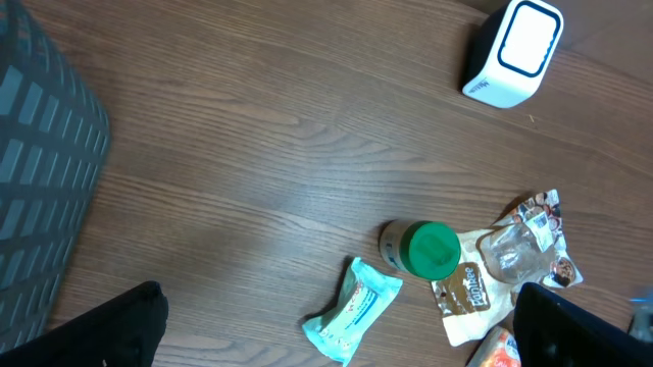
The gap between the jaw tips and the dark ribbed bin at pixel (55, 139) is about 10.6 in.
